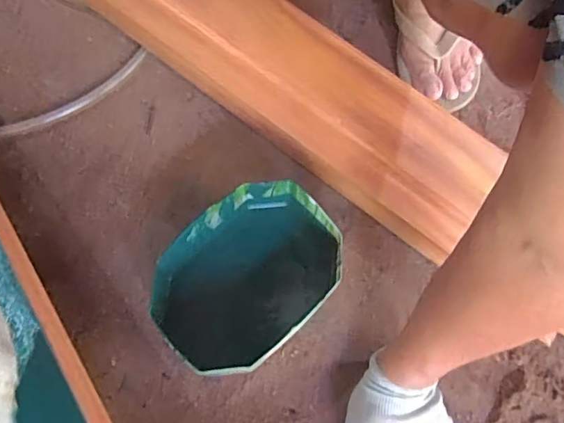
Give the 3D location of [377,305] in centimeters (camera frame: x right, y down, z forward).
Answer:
(10.6, 10.4, 55.7)

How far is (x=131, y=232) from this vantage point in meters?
0.57

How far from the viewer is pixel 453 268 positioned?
36.9 cm

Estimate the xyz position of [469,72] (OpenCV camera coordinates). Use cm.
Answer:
(23.4, -17.4, 62.9)

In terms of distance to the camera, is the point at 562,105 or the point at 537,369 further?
the point at 537,369

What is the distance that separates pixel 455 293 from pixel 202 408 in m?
0.29

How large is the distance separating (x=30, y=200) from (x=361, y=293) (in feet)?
1.28

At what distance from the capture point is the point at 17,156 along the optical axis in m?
0.60

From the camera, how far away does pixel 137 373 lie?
52.2cm

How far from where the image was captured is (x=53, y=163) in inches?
23.56

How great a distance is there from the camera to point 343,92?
0.56 m

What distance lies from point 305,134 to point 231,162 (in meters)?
0.10

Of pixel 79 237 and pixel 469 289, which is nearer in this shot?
pixel 469 289

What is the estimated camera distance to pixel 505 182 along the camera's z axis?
30.4 cm

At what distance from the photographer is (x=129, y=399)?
0.51 metres

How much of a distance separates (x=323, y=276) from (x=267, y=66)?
0.24m

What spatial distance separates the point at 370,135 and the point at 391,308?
19.2cm

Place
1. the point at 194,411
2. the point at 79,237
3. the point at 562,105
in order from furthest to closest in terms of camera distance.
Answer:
the point at 79,237, the point at 194,411, the point at 562,105

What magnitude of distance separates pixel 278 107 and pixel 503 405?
0.40 metres

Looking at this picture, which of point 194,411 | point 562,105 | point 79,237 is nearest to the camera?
point 562,105

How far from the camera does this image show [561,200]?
0.26m

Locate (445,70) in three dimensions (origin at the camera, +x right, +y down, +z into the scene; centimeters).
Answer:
(20.1, -17.3, 62.1)

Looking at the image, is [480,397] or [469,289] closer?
[469,289]
